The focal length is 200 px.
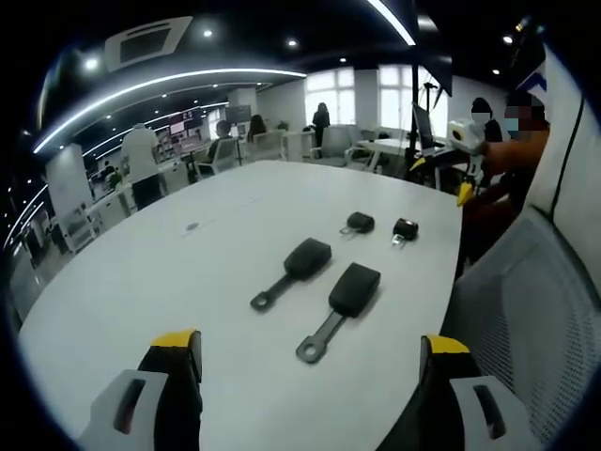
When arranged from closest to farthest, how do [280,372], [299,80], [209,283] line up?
[280,372]
[209,283]
[299,80]

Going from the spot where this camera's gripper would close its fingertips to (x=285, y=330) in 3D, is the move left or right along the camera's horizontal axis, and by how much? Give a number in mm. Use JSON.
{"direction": "left", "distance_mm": 34}

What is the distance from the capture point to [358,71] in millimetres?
3498

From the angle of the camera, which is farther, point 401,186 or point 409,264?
point 401,186

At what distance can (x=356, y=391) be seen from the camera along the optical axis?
161 millimetres

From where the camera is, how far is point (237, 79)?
3892mm

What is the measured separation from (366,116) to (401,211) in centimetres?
468.3

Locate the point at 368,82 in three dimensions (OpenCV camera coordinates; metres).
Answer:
(1.424, -3.758, 3.516)

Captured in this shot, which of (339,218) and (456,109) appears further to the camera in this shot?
(456,109)

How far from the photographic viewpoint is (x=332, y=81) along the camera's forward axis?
3.951 meters

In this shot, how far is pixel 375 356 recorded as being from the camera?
19.5 cm

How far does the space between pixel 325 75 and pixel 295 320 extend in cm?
580.8

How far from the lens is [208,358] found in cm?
18.9

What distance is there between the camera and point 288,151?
326.5cm

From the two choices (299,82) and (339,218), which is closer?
(339,218)

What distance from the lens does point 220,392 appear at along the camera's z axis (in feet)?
0.502

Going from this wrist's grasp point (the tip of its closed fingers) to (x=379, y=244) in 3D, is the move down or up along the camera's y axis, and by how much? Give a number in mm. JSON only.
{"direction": "up", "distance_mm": 48}

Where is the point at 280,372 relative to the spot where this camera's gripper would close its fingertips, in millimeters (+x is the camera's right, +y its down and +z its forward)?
(-35, 88, 67)

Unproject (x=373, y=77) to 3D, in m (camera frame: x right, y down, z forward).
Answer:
(1.527, -3.847, 3.395)

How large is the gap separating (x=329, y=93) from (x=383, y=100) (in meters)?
1.459

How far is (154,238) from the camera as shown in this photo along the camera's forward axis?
435 mm

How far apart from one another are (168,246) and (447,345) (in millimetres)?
524

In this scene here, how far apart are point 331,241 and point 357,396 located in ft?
0.925

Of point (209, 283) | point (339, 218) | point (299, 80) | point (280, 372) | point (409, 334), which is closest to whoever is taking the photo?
point (280, 372)

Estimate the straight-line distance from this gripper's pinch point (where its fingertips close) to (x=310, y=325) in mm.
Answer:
133

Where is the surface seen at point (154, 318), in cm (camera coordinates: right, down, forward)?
(-23.9, 12.2, 22.2)

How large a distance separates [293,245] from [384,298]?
0.197 m
